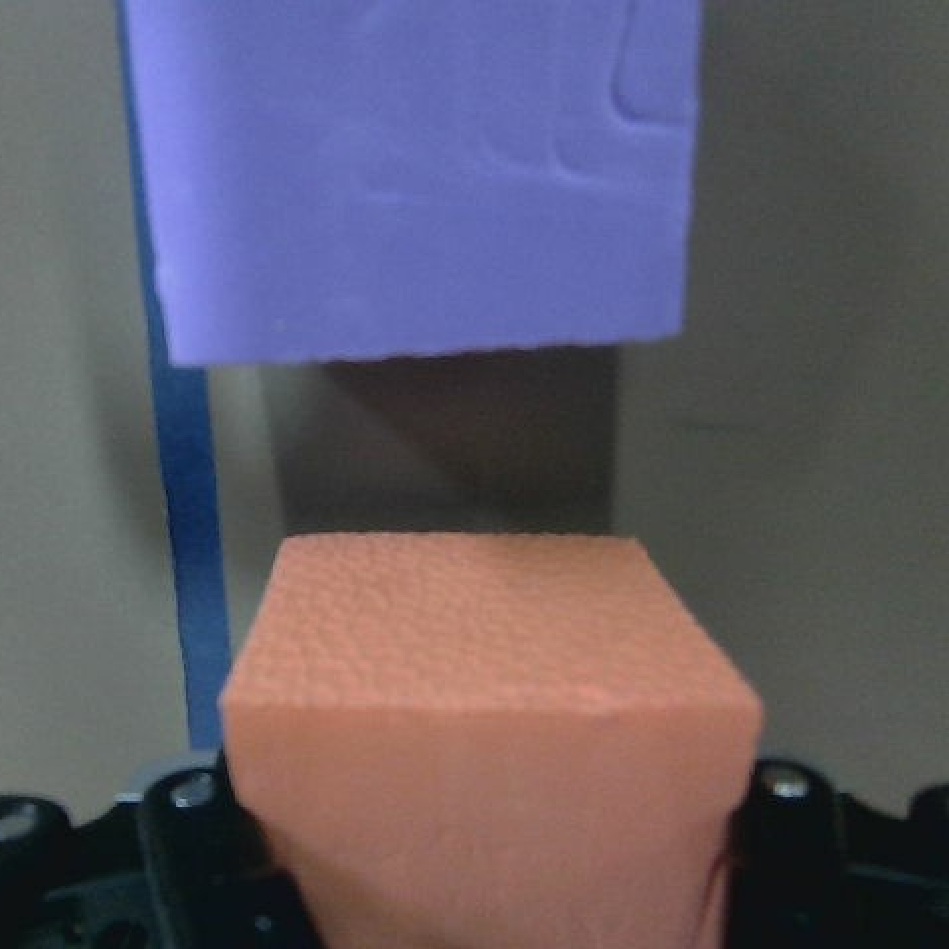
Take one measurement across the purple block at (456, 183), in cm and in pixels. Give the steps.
Physical size ≈ 5.7 cm
Endpoints: (143, 183), (690, 183)
Size in the image = 690 - 143 = 547 px
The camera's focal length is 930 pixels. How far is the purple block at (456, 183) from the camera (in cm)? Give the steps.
Distance from the camera = focal length × physical size / size in the image = 930 × 5.7 / 547 = 9.7 cm
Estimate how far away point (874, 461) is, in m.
0.170
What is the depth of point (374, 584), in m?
0.128
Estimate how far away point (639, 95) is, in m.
0.095
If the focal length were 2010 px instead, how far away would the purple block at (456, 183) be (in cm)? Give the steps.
Distance from the camera = focal length × physical size / size in the image = 2010 × 5.7 / 547 = 20.9 cm
